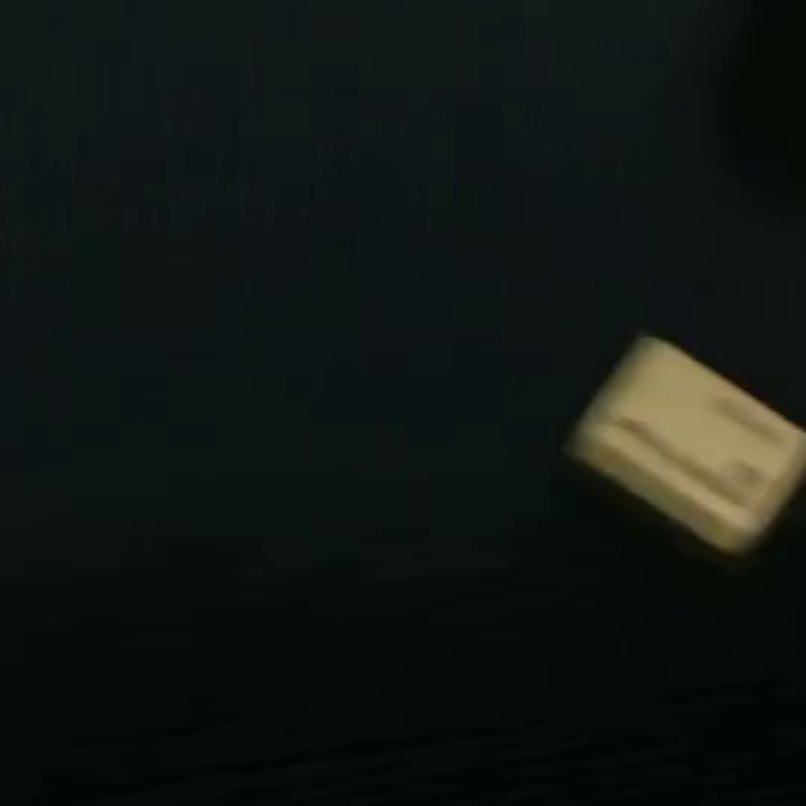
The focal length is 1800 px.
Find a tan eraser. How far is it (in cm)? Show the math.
Pixel: (676, 434)
Endpoints: (606, 388), (782, 506)
Span in the image = sqrt((782 - 606)**2 + (506 - 388)**2) = 212 px
Physical span ~ 3.8 cm
Depth = focal length * physical span / span in the image = 1800 * 3.8 / 212 = 32.3 cm
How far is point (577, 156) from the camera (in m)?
0.347
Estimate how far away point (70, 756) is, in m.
0.300
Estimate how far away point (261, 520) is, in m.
0.316
